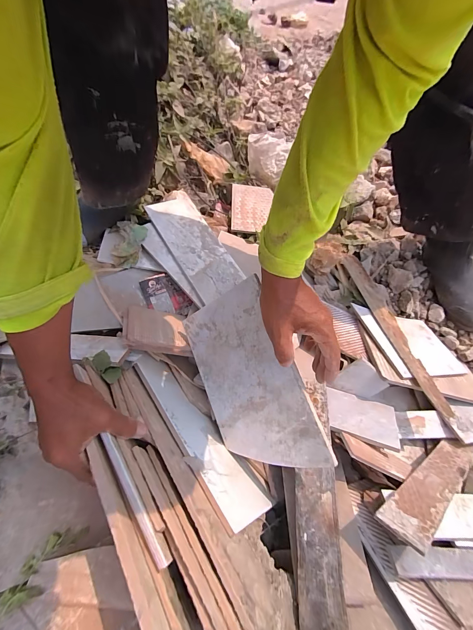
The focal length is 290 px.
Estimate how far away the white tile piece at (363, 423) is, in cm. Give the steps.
Edges: (326, 388), (400, 450)
Physical span ≈ 16.0 cm
Apparent span = sqrt((400 - 326)^2 + (450 - 388)^2) = 97 px
Distance from the camera = focal length * physical span / apparent span = 290 * 16.0 / 97 = 47.8 cm
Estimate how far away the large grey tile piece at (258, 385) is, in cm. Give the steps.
Edges: (245, 279), (328, 467)
Physical span ≈ 30.1 cm
Apparent span = sqrt((328 - 245)^2 + (467 - 279)^2) = 206 px
Distance from the camera = focal length * physical span / apparent span = 290 * 30.1 / 206 = 42.4 cm
